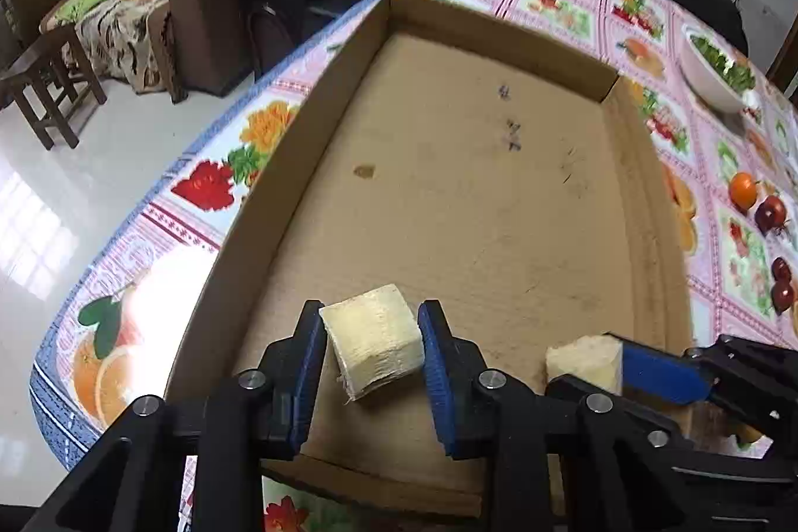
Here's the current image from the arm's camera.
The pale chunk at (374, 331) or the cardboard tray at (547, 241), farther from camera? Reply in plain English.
Between the pale chunk at (374, 331) and the cardboard tray at (547, 241), the more distant from the lens is the cardboard tray.

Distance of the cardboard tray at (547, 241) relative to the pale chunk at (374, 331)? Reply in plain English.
The segment joining the pale chunk at (374, 331) and the cardboard tray at (547, 241) has a length of 0.12 meters.

